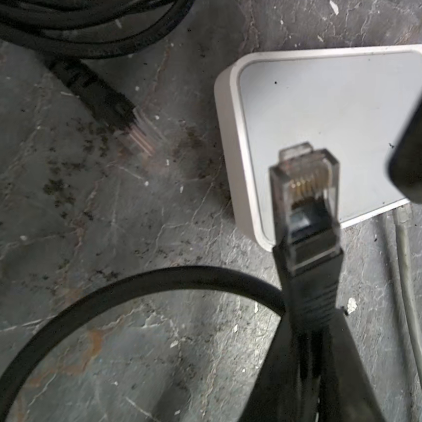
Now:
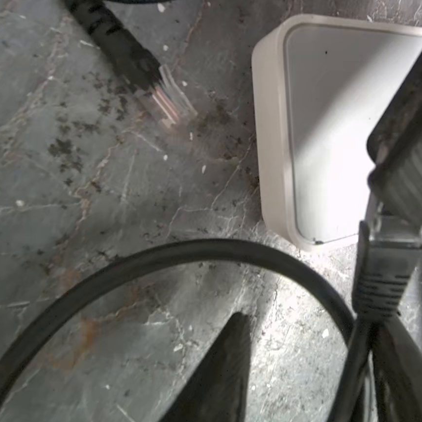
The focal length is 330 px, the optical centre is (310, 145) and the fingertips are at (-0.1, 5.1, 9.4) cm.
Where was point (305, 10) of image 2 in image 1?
[259, 39]
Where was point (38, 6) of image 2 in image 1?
[20, 67]
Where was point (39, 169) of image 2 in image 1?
[37, 207]
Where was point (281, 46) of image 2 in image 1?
[236, 82]
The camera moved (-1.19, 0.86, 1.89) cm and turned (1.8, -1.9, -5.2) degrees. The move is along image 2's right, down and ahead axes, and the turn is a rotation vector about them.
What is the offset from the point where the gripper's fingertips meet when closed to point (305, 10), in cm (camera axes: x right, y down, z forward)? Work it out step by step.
Match in image 1: (259, 39)
Lens distortion: small
Without the rotation = (259, 39) rotated by (-1.8, 1.9, 5.2) degrees = (280, 47)
Shift in y = 47 - 10 = 37 px
Pixels from centre = 47 - 145 = -98 px
Depth = (focal length * move down - pixels from centre * move ahead) / shift = (330 * 0.86 - (-98) * 1.89) / 37 = (283.8 - (-185.22)) / 37 = 469.02 / 37 = 12.7 cm
Right of the camera: about -0.2 cm
Down from the camera: about -4.8 cm
From the fingertips = (right, down, depth) - fingertips = (-0.2, -4.8, 12.7) - (-0.1, 5.1, 9.4) = (-0.1, -9.9, 3.3) cm
Between the fingers? no
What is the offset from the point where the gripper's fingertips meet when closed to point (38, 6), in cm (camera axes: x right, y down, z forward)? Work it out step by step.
Match in image 1: (20, 67)
Lens distortion: small
Without the rotation = (20, 67) rotated by (-1.8, 1.9, 5.2) degrees = (48, 55)
Shift in y = 55 - 6 = 49 px
Pixels from centre = 55 - 145 = -90 px
Depth = (focal length * move down - pixels from centre * move ahead) / shift = (330 * 0.86 - (-90) * 1.89) / 49 = (283.8 - (-170.1)) / 49 = 453.9 / 49 = 9.3 cm
Right of the camera: about -7.7 cm
Down from the camera: about -3.7 cm
From the fingertips = (right, down, depth) - fingertips = (-7.7, -3.7, 9.3) - (-0.1, 5.1, 9.4) = (-7.6, -8.8, -0.1) cm
Between the fingers? no
